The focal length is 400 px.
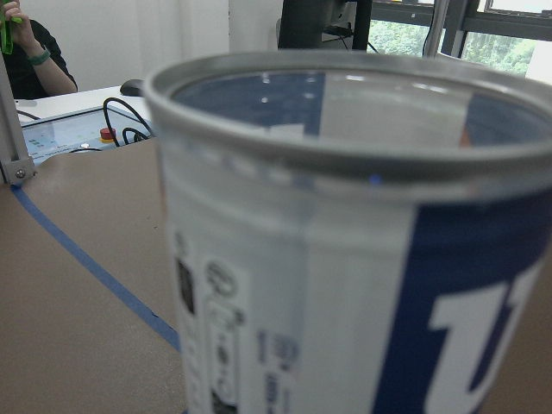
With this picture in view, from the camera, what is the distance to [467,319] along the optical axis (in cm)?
13.7

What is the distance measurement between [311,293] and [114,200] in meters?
0.393

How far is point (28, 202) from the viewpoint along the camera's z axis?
432mm

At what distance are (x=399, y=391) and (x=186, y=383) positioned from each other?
16.1 centimetres

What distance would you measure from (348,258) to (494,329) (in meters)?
0.130

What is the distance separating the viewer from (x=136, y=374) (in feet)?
0.850

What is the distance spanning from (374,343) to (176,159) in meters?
0.078

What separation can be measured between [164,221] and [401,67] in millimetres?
299

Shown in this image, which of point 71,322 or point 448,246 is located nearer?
point 448,246

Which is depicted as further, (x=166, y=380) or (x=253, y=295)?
(x=166, y=380)

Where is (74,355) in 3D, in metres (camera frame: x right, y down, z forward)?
(-0.136, 0.099, 0.269)

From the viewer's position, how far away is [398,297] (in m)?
0.113

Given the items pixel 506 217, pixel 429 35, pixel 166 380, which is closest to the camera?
pixel 506 217

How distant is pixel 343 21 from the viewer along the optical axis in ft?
3.659

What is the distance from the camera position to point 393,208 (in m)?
0.106

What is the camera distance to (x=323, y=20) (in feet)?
3.361

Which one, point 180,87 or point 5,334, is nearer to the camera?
point 180,87

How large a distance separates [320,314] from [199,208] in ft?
0.143

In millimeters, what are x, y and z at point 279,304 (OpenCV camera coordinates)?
(1, 25, 106)

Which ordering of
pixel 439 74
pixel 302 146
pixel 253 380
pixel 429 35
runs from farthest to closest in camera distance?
1. pixel 429 35
2. pixel 439 74
3. pixel 253 380
4. pixel 302 146

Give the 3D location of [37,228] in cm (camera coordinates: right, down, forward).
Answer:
(-23.5, 1.9, 39.4)

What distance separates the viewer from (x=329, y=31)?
3.514 ft

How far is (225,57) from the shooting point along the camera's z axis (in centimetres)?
19.6
